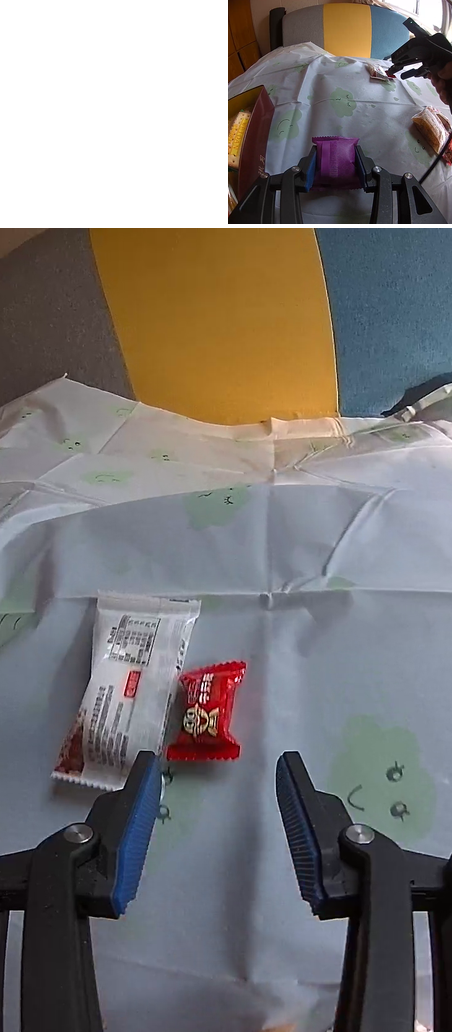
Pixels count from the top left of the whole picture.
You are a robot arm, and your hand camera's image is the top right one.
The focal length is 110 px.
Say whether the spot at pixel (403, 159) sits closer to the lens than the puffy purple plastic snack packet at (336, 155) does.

no

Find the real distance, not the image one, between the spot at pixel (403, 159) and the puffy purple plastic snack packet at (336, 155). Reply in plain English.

Going straight from the spot at pixel (403, 159) to the puffy purple plastic snack packet at (336, 155) covers 93 mm.

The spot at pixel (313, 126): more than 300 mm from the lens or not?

no

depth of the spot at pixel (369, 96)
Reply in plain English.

The distance from the camera to the spot at pixel (369, 96) is 196 mm.

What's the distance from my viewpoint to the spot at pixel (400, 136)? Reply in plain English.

The distance from the camera to the spot at pixel (400, 136) is 139 mm.

